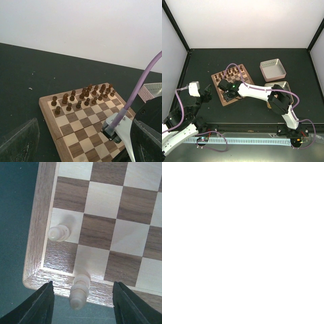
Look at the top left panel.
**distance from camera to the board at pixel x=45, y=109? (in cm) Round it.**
39 cm.

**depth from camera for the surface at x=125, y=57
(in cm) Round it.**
75 cm.

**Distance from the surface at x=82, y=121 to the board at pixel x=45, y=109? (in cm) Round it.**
11 cm.

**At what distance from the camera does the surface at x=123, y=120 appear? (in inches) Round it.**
9 in.

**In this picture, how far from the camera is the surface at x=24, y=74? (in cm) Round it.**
51 cm.

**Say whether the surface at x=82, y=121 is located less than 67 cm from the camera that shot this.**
Yes.

